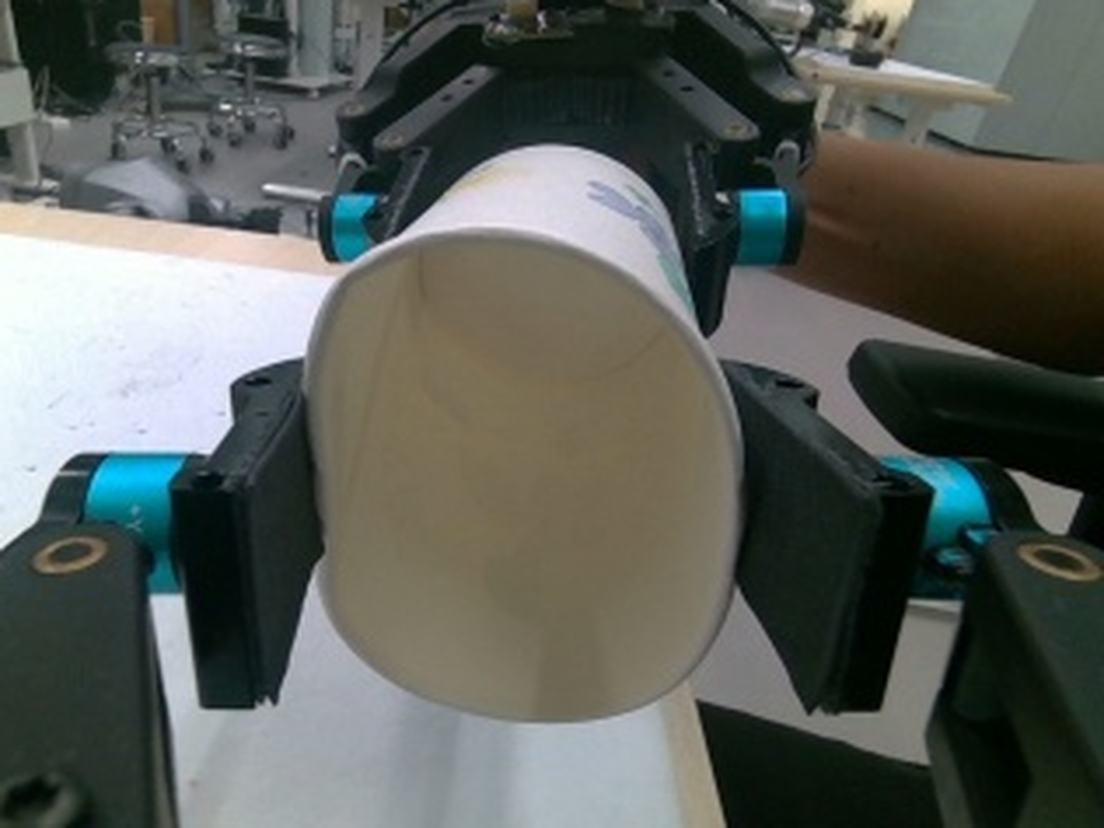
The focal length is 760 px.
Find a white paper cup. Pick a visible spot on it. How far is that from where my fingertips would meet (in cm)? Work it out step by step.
Where the fingertips would meet: pixel (512, 458), depth ≈ 11.4 cm
White paper cup: pixel (476, 501), depth ≈ 11.6 cm
Forward = object depth - fingertip depth = 11.6 - 11.4 = 0.2 cm
Right of the fingertips ≈ -0.5 cm
Down from the fingertips ≈ 0.7 cm
Straight-line distance = sqrt(forward^2 + right^2 + down^2) = sqrt(0.2^2 + (-0.5)^2 + 0.7^2) = 0.9 cm
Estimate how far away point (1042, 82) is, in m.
3.92
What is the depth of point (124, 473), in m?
0.09
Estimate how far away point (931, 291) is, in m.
0.32
